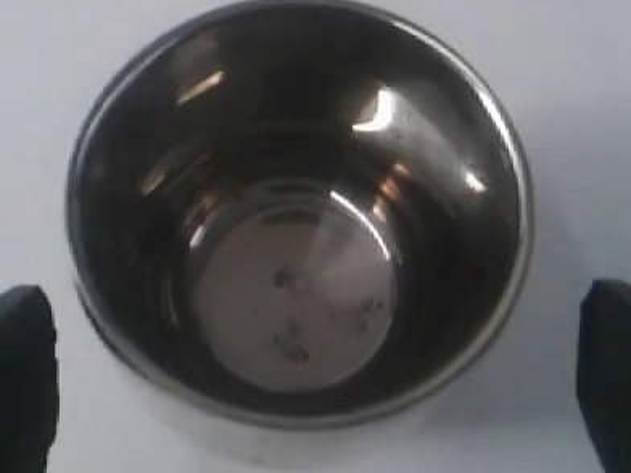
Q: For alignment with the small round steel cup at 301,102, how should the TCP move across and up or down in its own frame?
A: Go 0.3 cm left and 2.2 cm up.
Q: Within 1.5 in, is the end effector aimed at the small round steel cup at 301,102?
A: Yep
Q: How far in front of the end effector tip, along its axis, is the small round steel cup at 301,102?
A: It's 4.6 cm.
